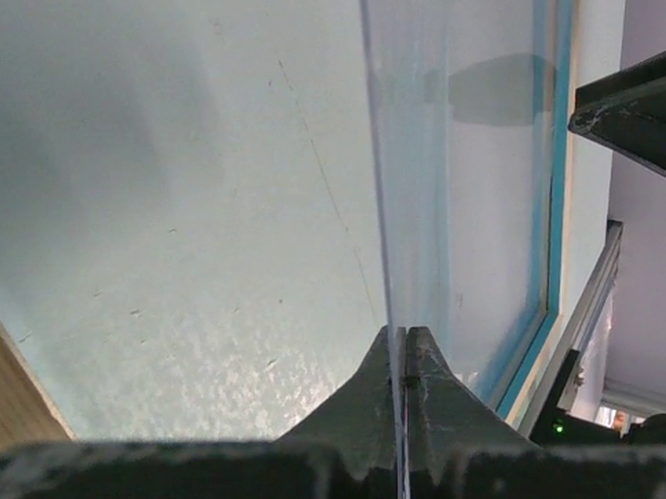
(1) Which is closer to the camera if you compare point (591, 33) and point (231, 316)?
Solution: It's point (231, 316).
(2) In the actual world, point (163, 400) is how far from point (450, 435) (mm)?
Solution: 93 mm
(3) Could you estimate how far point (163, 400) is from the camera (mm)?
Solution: The depth is 151 mm.
